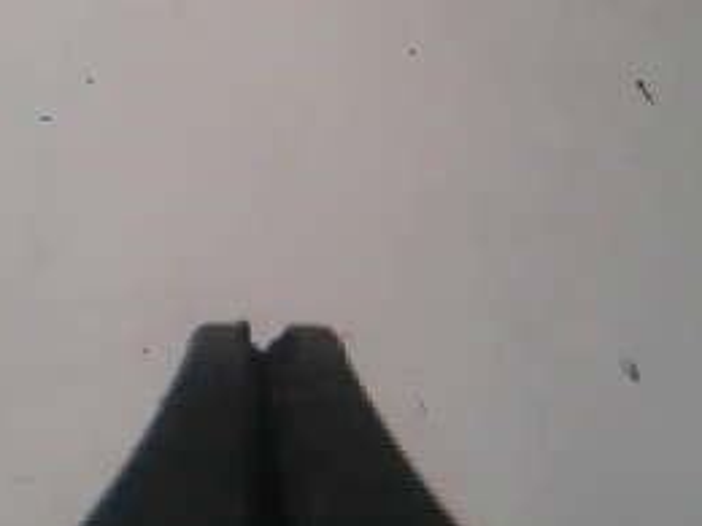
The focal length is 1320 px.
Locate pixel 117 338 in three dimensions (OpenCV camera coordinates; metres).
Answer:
(-0.047, 0.015, 0.269)

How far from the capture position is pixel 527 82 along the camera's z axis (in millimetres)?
311

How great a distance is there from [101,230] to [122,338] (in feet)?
0.096

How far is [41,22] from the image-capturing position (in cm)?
33.1

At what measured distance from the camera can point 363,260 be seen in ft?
0.917

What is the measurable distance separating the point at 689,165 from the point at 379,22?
8.2cm

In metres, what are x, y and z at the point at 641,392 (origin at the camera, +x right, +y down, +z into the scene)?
(0.053, 0.023, 0.259)

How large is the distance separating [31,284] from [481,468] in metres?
0.100

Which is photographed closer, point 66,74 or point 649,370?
point 649,370

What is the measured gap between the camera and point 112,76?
31.7 cm

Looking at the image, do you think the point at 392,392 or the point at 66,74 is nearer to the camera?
the point at 392,392

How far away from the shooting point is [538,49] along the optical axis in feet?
1.042

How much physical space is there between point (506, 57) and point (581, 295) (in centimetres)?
7.0

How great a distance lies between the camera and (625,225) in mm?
283

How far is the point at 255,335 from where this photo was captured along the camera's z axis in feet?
0.882

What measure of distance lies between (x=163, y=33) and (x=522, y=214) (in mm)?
103

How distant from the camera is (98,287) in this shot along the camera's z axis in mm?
278

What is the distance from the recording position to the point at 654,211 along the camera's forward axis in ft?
0.935

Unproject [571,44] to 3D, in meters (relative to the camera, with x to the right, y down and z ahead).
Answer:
(0.053, -0.052, 0.318)
